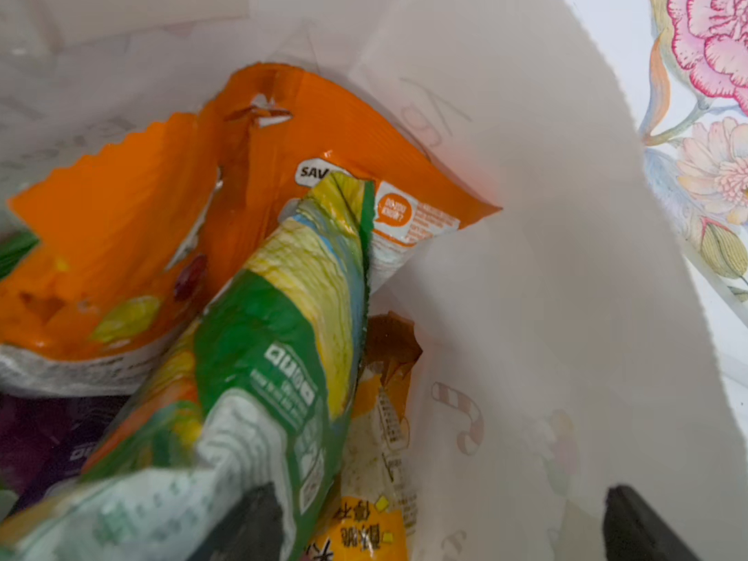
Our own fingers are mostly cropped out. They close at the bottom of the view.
Where does the orange packet at column 130, row 244 sit laterally compared with the fingertips, in inches? Return JSON. Use signs: + is right.
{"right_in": -3.1}

Quick check: fingertips to the orange packet at column 130, row 244, along the approach axis, how far, in inches? Return JSON.
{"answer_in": 1.6}

Homework: in the wrist camera image, how far above or below the gripper axis is the orange packet at column 130, row 244, in inches? Return JSON. Positive means down.
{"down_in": -1.5}

